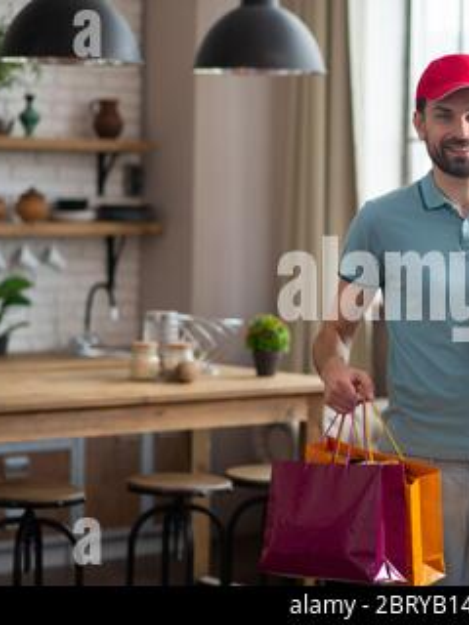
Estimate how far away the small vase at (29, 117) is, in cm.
966.3
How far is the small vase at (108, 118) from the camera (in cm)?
1002.5
